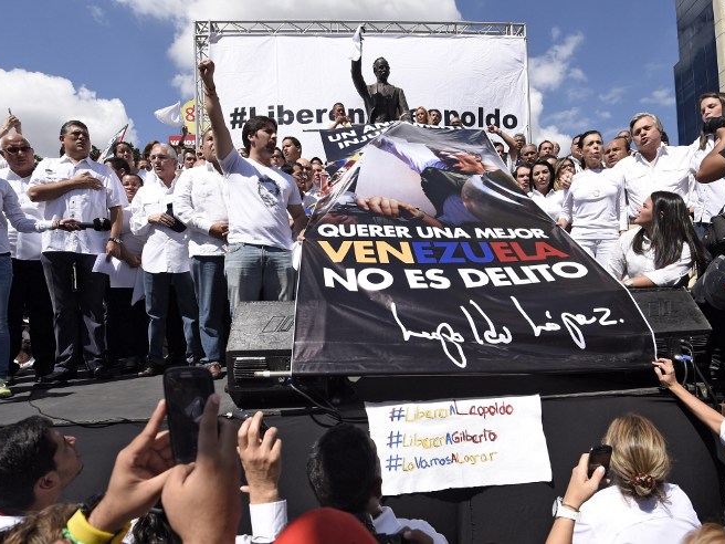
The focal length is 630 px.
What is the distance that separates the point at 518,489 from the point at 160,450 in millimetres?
1766

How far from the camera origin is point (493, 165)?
13.6 ft

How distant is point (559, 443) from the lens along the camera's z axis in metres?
2.70

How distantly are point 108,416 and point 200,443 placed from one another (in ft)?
6.77

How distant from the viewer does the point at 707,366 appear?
3.10m

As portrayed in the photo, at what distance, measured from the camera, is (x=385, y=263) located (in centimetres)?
300

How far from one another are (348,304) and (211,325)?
1622 mm

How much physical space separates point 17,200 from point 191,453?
364 cm

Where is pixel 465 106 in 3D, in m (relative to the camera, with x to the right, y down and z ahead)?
(1.60, -2.55, 9.69)

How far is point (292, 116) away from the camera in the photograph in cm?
943

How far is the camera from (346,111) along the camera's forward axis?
951 cm

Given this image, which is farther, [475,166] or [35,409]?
[475,166]

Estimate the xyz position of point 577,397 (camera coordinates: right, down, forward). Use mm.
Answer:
(955, 557, 2775)

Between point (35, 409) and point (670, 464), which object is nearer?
point (670, 464)

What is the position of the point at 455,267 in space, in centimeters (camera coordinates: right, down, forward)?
(45, -2, 303)

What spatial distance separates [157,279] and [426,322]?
2.52 m

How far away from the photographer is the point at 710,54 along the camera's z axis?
35431 mm

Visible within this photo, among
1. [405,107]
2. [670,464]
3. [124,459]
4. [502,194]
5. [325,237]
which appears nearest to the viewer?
[124,459]

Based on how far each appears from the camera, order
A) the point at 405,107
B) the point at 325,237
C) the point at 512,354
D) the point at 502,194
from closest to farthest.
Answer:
the point at 512,354 → the point at 325,237 → the point at 502,194 → the point at 405,107

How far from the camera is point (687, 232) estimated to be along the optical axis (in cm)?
345

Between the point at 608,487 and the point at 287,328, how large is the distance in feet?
4.82

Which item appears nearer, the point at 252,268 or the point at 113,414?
the point at 113,414

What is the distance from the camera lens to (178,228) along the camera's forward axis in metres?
4.60
